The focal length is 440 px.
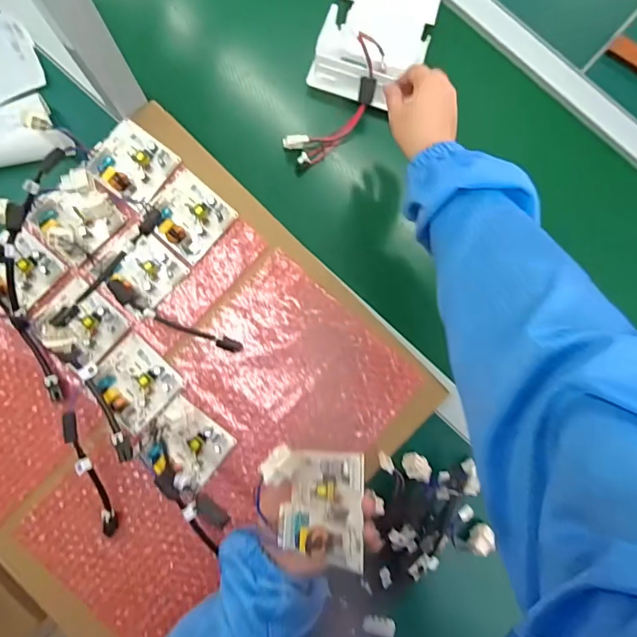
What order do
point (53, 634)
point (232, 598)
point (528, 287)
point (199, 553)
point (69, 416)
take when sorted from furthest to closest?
point (53, 634) > point (199, 553) > point (69, 416) > point (232, 598) > point (528, 287)

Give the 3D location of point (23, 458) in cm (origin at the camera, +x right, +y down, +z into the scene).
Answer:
(-33.7, 16.0, 49.9)

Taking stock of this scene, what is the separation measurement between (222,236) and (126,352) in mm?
180

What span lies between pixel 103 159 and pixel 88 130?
0.298ft

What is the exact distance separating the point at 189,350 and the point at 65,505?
0.221 metres

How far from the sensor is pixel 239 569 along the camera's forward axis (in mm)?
384

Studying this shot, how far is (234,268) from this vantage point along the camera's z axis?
539 mm

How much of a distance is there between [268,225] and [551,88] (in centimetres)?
44.7

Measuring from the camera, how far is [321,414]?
0.527m

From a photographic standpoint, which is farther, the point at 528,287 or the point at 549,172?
the point at 549,172

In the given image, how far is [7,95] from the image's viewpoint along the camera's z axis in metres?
0.564

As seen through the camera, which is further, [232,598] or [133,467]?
[133,467]

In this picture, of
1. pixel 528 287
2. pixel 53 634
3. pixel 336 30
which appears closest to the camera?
pixel 528 287

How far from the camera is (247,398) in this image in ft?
1.716

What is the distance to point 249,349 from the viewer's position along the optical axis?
1.733 feet

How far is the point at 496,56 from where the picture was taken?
24.25 inches

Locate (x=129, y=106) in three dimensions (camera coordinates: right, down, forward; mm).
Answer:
(-225, -254, 522)

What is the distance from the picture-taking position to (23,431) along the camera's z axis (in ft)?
1.646

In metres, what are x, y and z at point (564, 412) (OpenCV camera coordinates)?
(0.155, 0.059, 0.276)

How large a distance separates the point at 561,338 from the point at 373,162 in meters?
0.430

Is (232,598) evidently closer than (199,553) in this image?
Yes

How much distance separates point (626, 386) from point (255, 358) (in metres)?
0.372

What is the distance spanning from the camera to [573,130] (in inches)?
24.82
